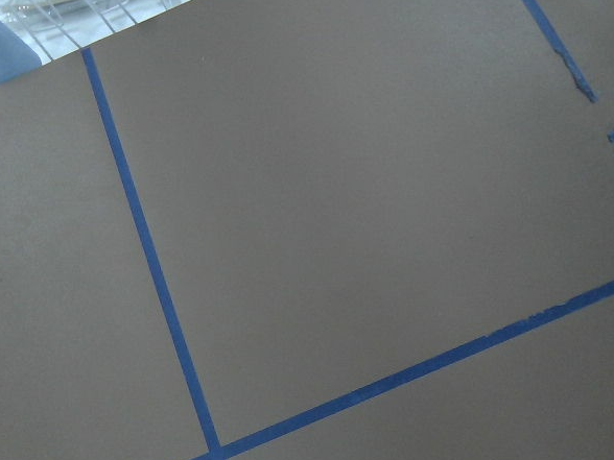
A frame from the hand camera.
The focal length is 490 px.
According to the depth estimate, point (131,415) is 40.4 centimetres from the camera.
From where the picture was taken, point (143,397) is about 40.6 centimetres away.
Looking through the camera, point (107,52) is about 47.8 centimetres away.
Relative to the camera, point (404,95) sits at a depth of 43.9 centimetres.
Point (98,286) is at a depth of 42.9 centimetres.
